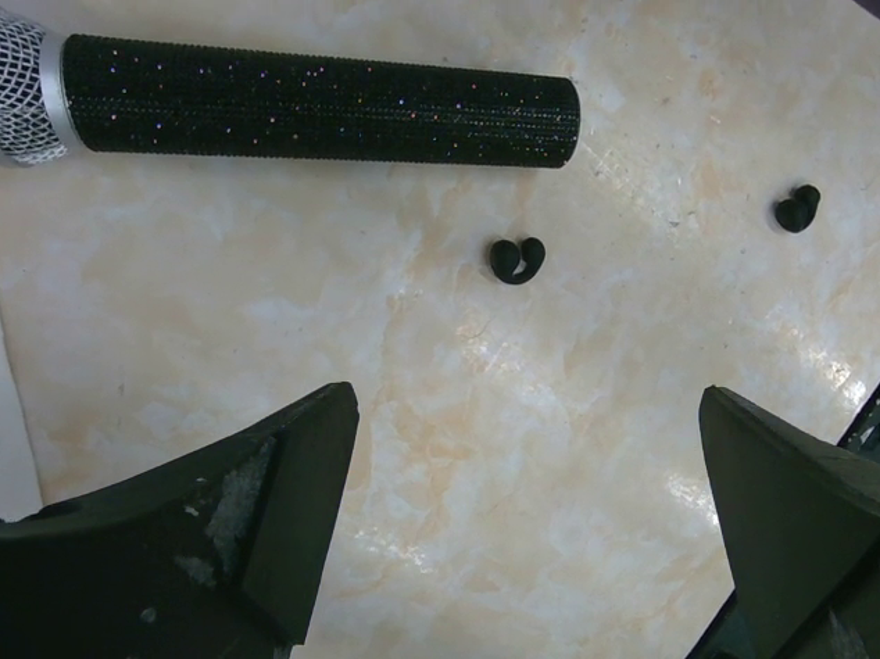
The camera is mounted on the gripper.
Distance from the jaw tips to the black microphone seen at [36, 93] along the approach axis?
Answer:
9.8 cm
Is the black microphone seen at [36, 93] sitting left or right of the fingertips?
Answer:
left
